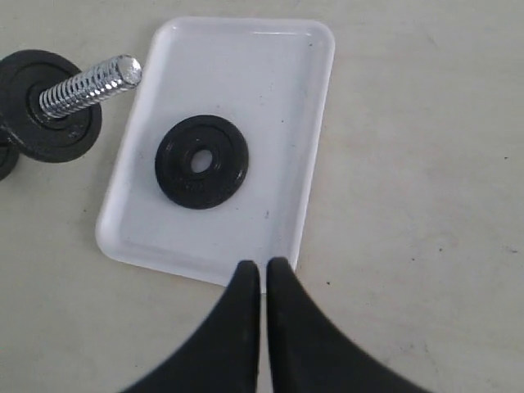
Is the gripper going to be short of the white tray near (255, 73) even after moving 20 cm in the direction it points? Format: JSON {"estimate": true}
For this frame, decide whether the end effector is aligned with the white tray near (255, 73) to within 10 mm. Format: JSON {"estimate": false}
